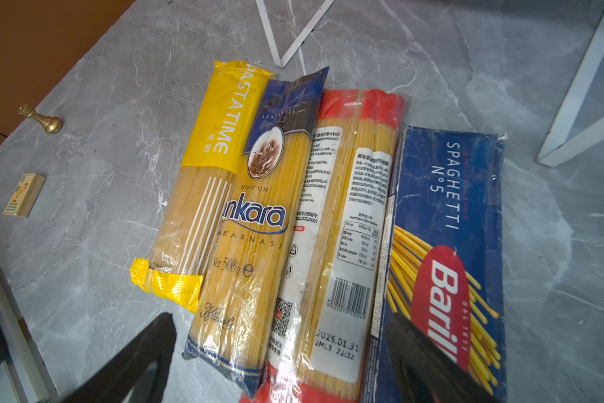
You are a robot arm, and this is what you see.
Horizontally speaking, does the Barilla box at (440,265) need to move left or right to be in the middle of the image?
left
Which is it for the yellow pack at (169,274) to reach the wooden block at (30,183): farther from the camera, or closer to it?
farther
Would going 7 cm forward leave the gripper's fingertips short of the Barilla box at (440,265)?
nope
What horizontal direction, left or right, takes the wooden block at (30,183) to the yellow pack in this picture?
right
